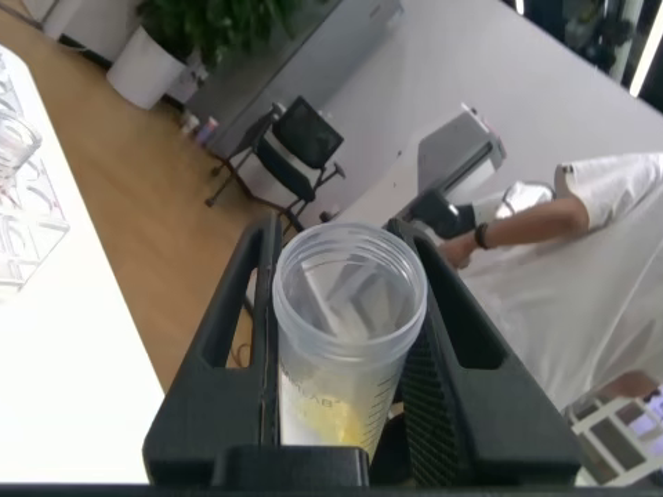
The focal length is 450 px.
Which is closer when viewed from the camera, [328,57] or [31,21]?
[31,21]

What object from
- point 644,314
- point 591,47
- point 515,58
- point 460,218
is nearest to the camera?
point 644,314

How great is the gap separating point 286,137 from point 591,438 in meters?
2.33

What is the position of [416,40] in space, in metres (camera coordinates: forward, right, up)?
(3.381, 0.623, 1.541)

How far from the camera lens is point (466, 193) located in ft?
6.73

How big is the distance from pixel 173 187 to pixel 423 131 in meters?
1.36

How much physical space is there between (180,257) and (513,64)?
2524 millimetres

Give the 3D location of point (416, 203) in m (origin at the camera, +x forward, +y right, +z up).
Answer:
(1.880, 0.345, 0.184)

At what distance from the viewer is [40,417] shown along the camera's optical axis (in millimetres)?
273

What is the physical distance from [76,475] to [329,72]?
3.46 meters

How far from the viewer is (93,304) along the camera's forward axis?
1.237ft

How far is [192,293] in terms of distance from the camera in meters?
1.84

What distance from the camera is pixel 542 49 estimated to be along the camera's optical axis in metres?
3.01

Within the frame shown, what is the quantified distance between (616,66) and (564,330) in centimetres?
471.5

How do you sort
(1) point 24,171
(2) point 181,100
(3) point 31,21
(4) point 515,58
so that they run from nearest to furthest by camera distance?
(1) point 24,171, (3) point 31,21, (4) point 515,58, (2) point 181,100

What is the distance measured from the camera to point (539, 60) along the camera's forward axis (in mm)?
3006

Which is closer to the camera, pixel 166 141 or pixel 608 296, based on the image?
pixel 608 296

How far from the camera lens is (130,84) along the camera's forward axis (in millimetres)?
2766

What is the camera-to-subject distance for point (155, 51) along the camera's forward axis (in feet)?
8.82

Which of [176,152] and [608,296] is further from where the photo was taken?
[176,152]

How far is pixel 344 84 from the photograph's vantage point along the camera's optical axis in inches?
141.04

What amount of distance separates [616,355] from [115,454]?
1.03 metres

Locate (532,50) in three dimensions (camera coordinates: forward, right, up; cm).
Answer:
(303.2, 131.0, 129.8)
